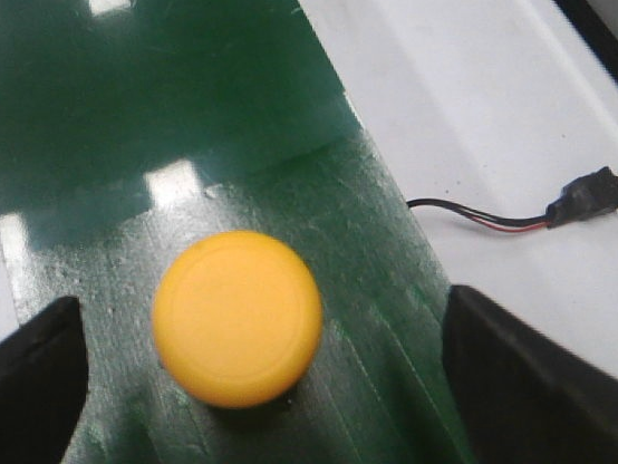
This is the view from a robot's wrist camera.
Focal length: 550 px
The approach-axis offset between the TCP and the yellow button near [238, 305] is 1 cm.
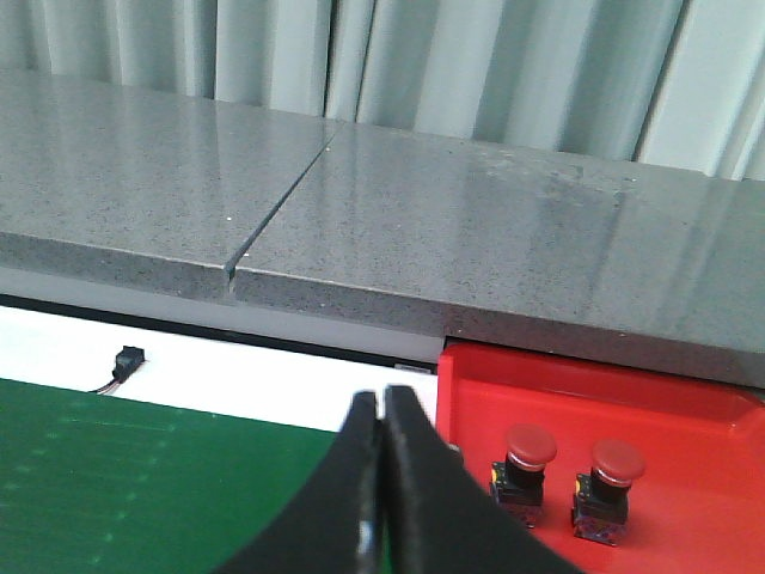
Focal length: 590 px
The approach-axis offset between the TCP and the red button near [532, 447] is 26 cm.
